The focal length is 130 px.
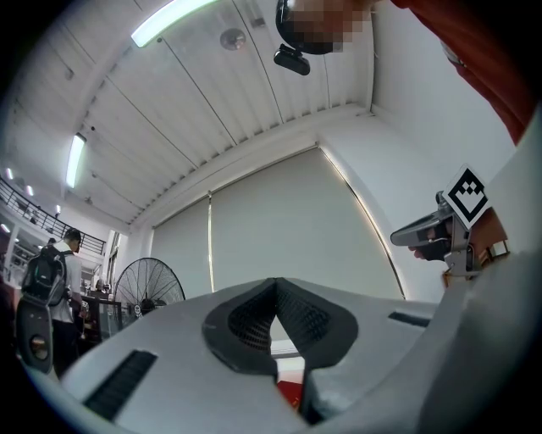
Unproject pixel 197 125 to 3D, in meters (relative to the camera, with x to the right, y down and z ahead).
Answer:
(-0.955, -1.152, 1.314)

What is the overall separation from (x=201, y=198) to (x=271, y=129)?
152.1cm

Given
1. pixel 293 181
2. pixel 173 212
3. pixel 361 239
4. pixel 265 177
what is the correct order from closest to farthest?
1. pixel 361 239
2. pixel 293 181
3. pixel 265 177
4. pixel 173 212

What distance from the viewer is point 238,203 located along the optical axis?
163.9 cm

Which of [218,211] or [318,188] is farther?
[218,211]

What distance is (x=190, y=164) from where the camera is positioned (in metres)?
1.761

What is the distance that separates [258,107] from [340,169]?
126.9cm

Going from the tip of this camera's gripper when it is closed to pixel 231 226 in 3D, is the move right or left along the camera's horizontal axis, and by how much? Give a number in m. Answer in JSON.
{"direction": "left", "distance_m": 0.502}

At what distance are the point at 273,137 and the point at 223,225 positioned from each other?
132.1cm

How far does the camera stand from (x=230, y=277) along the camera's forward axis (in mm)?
1252

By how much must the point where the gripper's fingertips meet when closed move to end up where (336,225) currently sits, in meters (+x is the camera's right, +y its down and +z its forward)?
(0.601, 0.038, 1.025)

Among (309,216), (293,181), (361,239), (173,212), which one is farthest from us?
(173,212)

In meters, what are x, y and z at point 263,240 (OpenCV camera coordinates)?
(-0.086, 0.259, 1.313)

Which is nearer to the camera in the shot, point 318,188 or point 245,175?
point 318,188

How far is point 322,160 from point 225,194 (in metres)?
1.405

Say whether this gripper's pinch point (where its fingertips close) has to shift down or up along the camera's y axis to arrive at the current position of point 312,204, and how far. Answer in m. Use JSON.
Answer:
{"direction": "up", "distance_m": 0.165}

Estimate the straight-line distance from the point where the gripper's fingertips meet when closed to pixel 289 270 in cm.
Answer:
110.3

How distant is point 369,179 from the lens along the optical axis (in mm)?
983

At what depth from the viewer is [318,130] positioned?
1.472 metres

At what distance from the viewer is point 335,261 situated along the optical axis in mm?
1009

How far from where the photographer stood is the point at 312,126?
1486 millimetres

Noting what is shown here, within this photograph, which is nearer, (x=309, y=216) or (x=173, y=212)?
(x=309, y=216)

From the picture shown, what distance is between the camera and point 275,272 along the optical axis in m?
1.138

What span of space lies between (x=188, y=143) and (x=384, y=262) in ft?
8.629

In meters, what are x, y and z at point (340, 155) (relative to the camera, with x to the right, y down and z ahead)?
(0.728, -0.635, 1.193)

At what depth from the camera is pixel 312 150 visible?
162.4 centimetres

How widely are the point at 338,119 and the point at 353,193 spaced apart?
115.1cm
